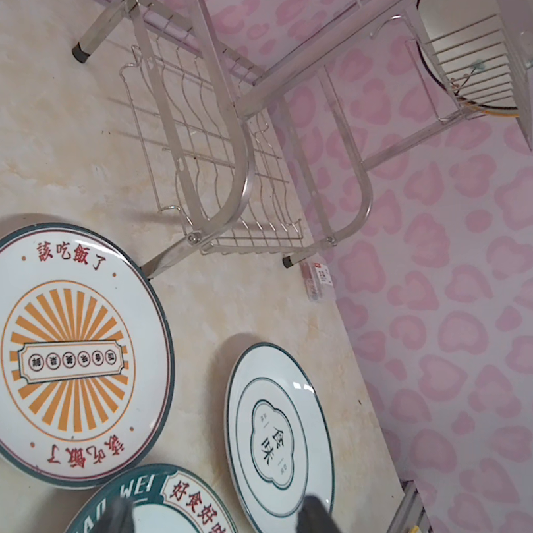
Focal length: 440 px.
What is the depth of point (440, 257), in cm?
73.2
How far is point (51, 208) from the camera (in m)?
0.363
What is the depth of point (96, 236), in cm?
36.7
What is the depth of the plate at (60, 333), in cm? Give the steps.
Actual size ~ 17.4 cm
Edges: (1, 240), (124, 469)
Size in pixels = sqrt((124 - 1)**2 + (469 - 240)**2) = 260 px
Distance from the camera = focal length * actual size / size in pixels = 440 * 17.4 / 260 = 29.4 cm
